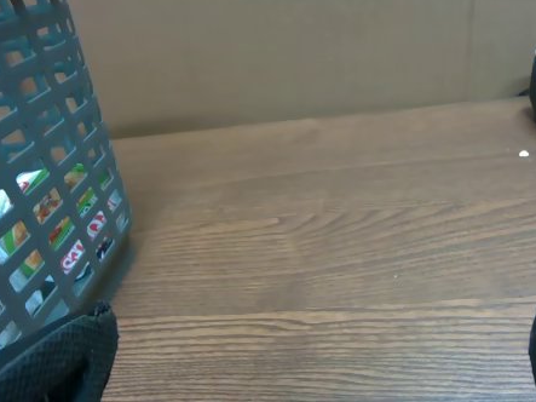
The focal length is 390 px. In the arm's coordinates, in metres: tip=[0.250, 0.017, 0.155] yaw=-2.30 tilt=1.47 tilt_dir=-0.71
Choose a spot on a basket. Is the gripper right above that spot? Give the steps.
Basket: pixel (12, 148)
Where the gripper would land: below the picture
Gap right in the picture ≈ -0.186 m
Gap up in the picture ≈ 0.147 m
Picture right, in the arm's axes = (cos(yaw), sin(yaw)) = (cos(-2.30), sin(-2.30)) = (-0.666, -0.746)
Picture up, in the arm's axes = (-sin(yaw), cos(yaw)) = (0.746, -0.666)
Move = gap right × picture right + gap up × picture up = -0.186 × (-0.666, -0.746) + 0.147 × (0.746, -0.666) = (0.234, 0.041) m
New position = tip + move = (0.250, 0.017) + (0.234, 0.041) = (0.484, 0.058) m
Distance to move = √(0.234² + 0.041²) = 0.238 m
Lined up (within 0.02 m)? 0.238 ≥ 0.02, so no
